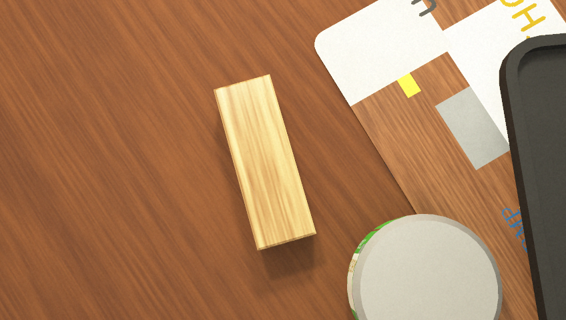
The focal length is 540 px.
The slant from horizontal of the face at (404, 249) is 0°.
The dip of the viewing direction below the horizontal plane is 81°.
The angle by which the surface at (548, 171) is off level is 0°.
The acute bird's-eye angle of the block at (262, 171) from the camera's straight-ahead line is 15°.
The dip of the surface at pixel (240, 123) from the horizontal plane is 0°.
